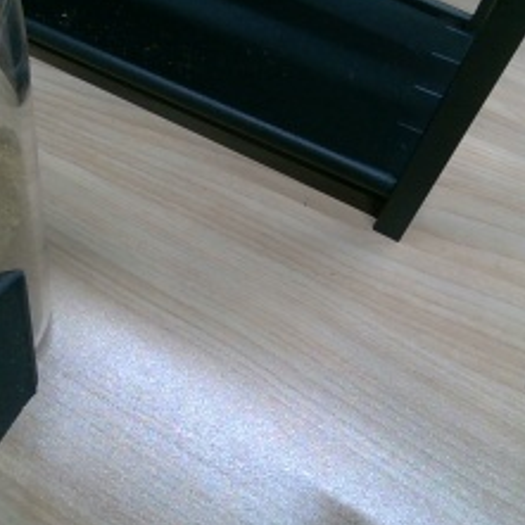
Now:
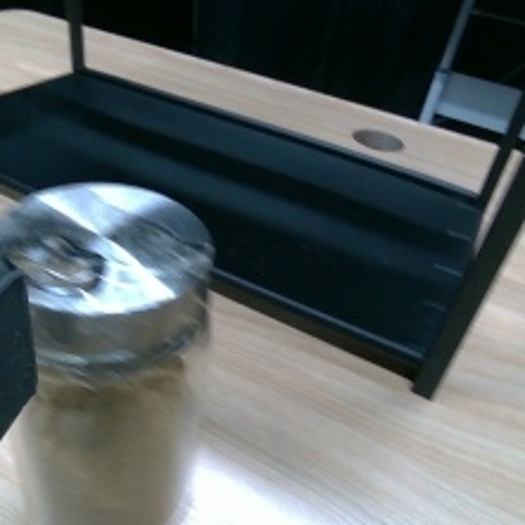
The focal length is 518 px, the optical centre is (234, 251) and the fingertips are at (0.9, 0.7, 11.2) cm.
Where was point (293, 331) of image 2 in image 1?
[225, 150]
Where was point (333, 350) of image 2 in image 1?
[276, 176]
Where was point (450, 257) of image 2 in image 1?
[433, 79]
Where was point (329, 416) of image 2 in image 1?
[260, 253]
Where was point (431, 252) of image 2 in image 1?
[410, 73]
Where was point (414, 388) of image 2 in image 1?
[377, 225]
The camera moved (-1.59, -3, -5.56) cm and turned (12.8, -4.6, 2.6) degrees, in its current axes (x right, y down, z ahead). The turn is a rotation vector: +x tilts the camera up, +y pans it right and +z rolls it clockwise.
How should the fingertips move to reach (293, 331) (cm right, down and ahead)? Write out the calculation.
Same point in image 1: (225, 150)
Lens distortion: small
Without the rotation = (225, 150) rotated by (-12.8, 4.6, -2.6) degrees = (265, 266)
Disparity in y = 266 − 331 = -65 px
Pixels from centre = 266 − 251 = 15 px
Depth = (focal length × move down − pixels from centre × move ahead) / disparity = (518 × (-3) − 15 × (-5.56)) / (-65) = (-1554 − (-83.4)) / (-65) = -1470.6 / (-65) = 22.6 cm
Right of the camera = (x − centre x) × depth / focal length = (293 − 234) × 22.6 / 518 = 2.6 cm
Down from the camera = (y − centre y) × depth / focal length = (331 − 251) × 22.6 / 518 = 3.5 cm
Offset = (right, down, depth) − fingertips = (2.6, 3.5, 22.6) − (0.9, 0.7, 11.2) = (1.7, 2.8, 11.4) cm
Would the fingertips close on that exact spot? no
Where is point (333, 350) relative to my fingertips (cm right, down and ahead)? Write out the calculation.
Same point in image 1: (276, 176)
Lens distortion: small
Without the rotation = (276, 176) rotated by (-12.8, 4.6, -2.6) degrees = (317, 289)
Disparity in y = 289 − 350 = -61 px
Pixels from centre = 289 − 251 = 38 px
Depth = (focal length × move down − pixels from centre × move ahead) / disparity = (518 × (-3) − 38 × (-5.56)) / (-61) = (-1554 − (-211.28)) / (-61) = -1342.72 / (-61) = 22.0 cm
Right of the camera = (x − centre x) × depth / focal length = (333 − 234) × 22.0 / 518 = 4.2 cm
Down from the camera = (y − centre y) × depth / focal length = (350 − 251) × 22.0 / 518 = 4.2 cm
Offset = (right, down, depth) − fingertips = (4.2, 4.2, 22.0) − (0.9, 0.7, 11.2) = (3.3, 3.5, 10.8) cm
Would the fingertips close on that exact spot? no
